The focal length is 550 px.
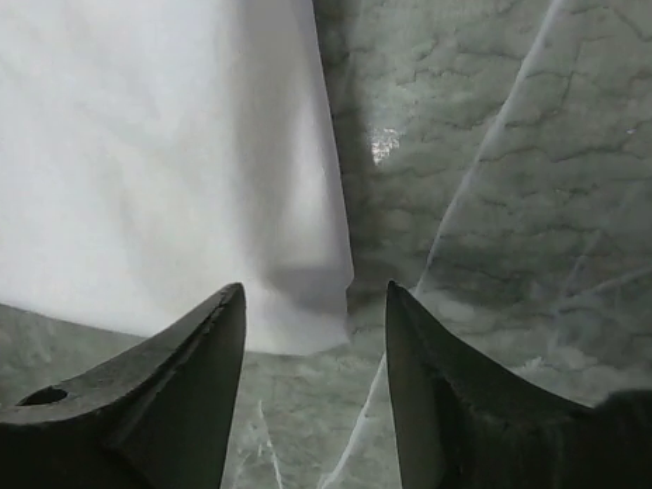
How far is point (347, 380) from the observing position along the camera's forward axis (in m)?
0.189

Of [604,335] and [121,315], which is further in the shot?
[121,315]

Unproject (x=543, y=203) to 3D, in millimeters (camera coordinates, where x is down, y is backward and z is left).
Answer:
(-10, -134, -53)

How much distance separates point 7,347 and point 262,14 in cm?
25.0

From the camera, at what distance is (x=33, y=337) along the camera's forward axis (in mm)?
277

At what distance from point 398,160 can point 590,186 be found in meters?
0.047

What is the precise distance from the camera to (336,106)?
0.148 meters

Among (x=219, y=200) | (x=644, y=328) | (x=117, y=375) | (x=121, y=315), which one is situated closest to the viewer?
(x=117, y=375)

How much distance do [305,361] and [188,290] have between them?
0.156 feet

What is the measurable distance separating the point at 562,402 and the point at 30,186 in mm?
194

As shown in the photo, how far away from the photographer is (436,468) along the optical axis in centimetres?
7.3

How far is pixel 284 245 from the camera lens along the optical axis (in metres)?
0.160

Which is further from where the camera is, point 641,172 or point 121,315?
point 121,315

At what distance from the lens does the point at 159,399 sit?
79 millimetres

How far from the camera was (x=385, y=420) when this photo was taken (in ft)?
0.621

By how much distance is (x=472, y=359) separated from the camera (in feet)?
0.307

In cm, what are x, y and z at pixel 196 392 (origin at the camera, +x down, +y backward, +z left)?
(2.6, -9.9, 2.3)

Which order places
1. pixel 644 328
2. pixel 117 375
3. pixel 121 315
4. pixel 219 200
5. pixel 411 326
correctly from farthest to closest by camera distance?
1. pixel 121 315
2. pixel 219 200
3. pixel 644 328
4. pixel 411 326
5. pixel 117 375

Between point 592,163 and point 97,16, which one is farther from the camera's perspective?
point 97,16

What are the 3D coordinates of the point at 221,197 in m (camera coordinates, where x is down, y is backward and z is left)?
(-0.013, -0.157, 0.030)

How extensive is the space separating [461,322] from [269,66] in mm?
88

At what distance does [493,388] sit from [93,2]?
0.142 m

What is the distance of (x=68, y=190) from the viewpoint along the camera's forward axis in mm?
192
